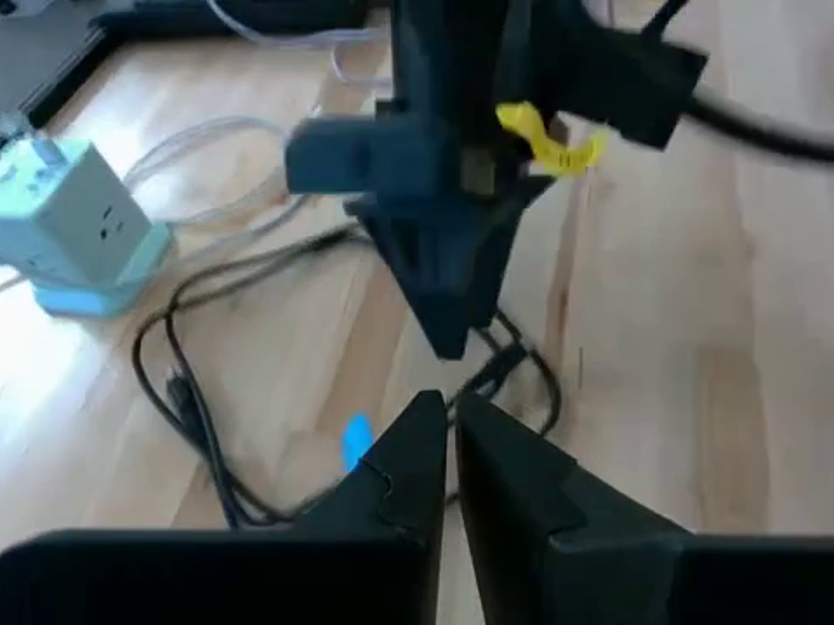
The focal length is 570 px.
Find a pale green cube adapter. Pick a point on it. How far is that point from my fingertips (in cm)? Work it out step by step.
Where the fingertips would meet: at (446, 415), depth ~ 11.0 cm
Pale green cube adapter: at (70, 226), depth ~ 32.3 cm
Forward = object depth - fingertip depth = 32.3 - 11.0 = 21.3 cm
Right of the fingertips ~ -19.7 cm
Down from the fingertips ~ -7.1 cm
Total distance = sqrt(forward**2 + right**2 + down**2) = sqrt(21.3**2 + (-19.7)**2 + (-7.1)**2) = 29.9 cm
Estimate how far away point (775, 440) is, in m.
0.248
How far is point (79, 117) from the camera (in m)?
0.527
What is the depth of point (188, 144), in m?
0.467
